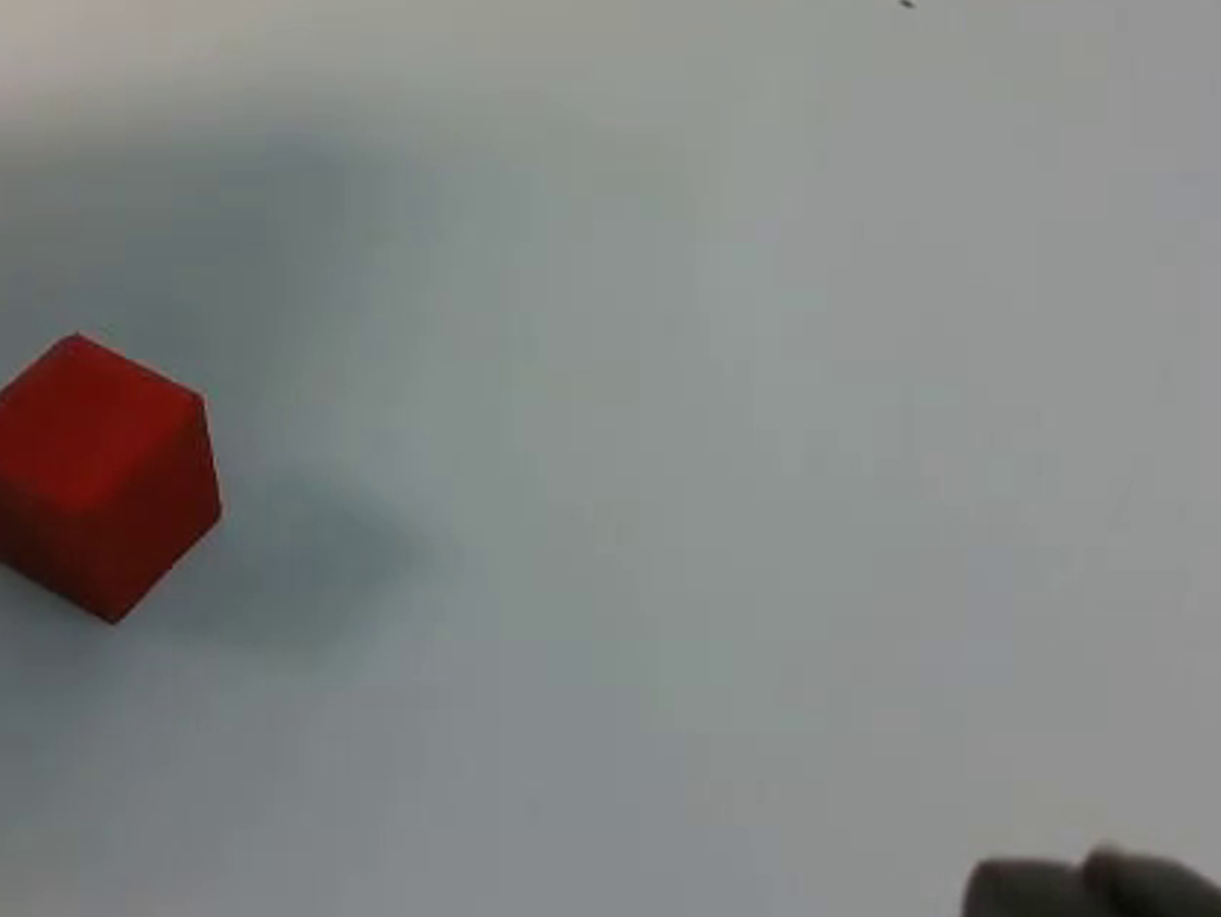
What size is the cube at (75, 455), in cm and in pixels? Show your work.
True size ≈ 6.8 cm
Edges: (7, 386), (180, 560)
Size in pixels = √((180 − 7)² + (560 − 386)²) = 245 px
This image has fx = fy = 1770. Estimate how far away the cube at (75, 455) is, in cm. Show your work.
Distance = focal length × true size / size in pixels = 1770 × 6.8 / 245 = 49.1 cm
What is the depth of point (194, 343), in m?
0.569
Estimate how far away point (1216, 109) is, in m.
0.628
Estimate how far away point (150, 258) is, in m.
0.597
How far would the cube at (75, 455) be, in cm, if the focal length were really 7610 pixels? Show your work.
Distance = focal length × true size / size in pixels = 7610 × 6.8 / 245 = 211.2 cm
